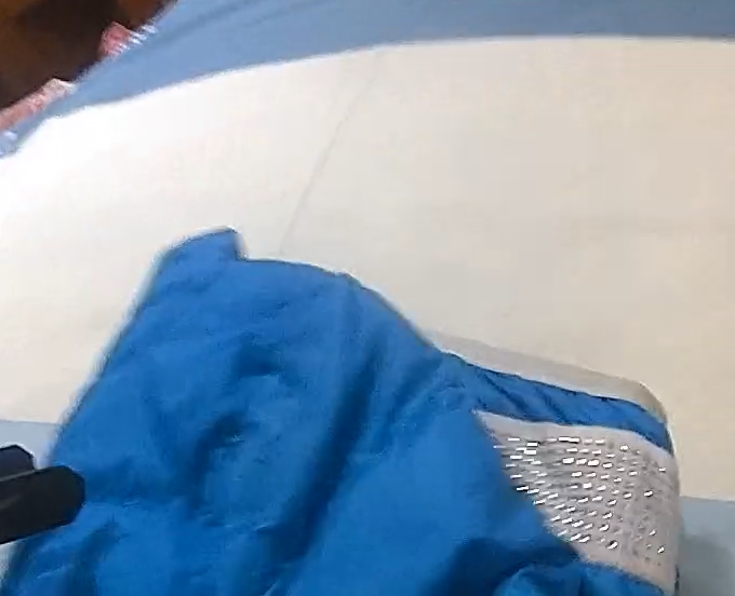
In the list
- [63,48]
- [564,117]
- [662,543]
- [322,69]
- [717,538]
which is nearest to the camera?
[662,543]

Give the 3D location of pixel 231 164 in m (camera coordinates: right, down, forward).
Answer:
(-0.084, -0.087, 0.406)

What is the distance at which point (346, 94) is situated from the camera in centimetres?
41.8

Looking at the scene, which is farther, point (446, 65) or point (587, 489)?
point (446, 65)

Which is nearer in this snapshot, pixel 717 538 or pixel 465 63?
pixel 717 538

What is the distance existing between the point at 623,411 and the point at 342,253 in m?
0.187

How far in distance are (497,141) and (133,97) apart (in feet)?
1.151

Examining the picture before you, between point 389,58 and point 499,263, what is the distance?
0.217m

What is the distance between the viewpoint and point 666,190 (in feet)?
0.935

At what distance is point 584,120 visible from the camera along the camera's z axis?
1.095ft

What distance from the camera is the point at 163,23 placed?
661 millimetres

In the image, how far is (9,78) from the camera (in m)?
2.327

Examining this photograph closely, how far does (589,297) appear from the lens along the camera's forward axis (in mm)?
259

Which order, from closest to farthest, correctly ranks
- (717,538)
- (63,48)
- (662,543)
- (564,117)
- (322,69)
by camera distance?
1. (662,543)
2. (717,538)
3. (564,117)
4. (322,69)
5. (63,48)

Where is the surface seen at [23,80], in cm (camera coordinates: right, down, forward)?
(-136.8, -96.7, 233.8)

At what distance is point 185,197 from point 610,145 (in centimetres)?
24.9

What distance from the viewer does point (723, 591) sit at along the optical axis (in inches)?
6.68

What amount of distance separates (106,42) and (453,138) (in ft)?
3.714

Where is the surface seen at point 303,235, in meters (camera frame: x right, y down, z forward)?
(-0.033, -0.032, 0.337)

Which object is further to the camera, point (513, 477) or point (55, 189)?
point (55, 189)

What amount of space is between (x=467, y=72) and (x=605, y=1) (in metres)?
0.132

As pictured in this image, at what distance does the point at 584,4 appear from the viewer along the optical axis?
420 mm

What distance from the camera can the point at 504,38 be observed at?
1.354 ft
